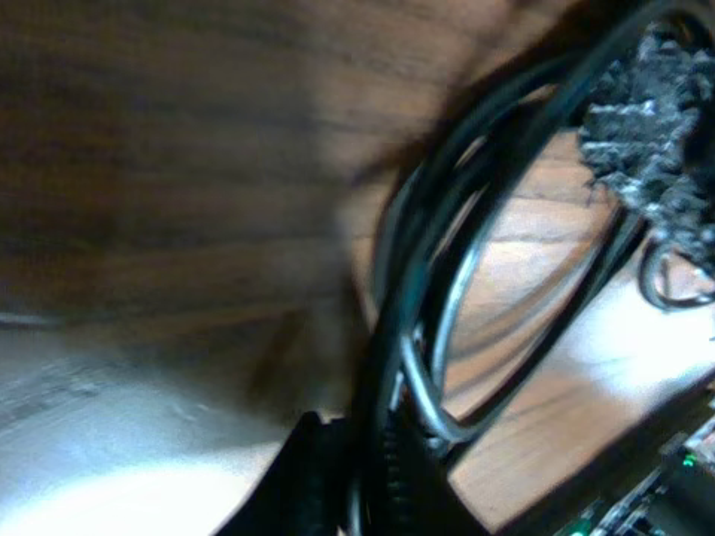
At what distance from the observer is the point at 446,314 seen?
0.09 m

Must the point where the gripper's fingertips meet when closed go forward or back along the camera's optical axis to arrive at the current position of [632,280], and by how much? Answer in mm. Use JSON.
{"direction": "forward", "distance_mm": 78}

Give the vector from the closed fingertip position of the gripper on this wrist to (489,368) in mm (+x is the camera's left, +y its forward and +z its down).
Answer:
(-39, 42, -5)

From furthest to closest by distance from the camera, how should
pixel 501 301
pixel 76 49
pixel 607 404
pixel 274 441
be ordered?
pixel 607 404
pixel 501 301
pixel 274 441
pixel 76 49

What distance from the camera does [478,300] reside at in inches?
4.42

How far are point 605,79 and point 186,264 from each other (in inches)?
2.94

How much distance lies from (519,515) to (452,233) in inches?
10.72

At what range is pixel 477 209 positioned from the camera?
8.3cm

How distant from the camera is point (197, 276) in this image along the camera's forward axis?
0.06 meters

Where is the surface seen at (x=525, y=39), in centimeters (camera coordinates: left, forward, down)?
(-2.6, 7.4, -3.5)

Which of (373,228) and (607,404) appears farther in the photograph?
(607,404)

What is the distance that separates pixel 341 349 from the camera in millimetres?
90

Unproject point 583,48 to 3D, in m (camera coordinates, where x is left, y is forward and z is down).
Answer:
(-0.038, 0.080, -0.037)

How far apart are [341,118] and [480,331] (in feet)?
0.25

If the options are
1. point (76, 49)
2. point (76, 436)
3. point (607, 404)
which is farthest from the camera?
point (607, 404)

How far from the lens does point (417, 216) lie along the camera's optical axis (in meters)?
0.08

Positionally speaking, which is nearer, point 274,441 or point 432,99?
point 432,99

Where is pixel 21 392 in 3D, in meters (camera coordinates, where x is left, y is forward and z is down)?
(0.040, 0.057, 0.015)

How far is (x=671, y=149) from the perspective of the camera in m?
0.08

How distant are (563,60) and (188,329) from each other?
0.07m

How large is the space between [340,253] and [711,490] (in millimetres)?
415

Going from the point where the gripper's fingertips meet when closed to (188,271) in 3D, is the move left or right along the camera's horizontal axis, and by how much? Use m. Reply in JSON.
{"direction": "left", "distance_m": 0.020}

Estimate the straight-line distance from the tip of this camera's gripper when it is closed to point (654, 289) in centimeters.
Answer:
16.0

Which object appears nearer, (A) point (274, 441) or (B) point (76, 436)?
(B) point (76, 436)

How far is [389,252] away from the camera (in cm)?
8.3

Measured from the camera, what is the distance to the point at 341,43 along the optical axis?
57 mm
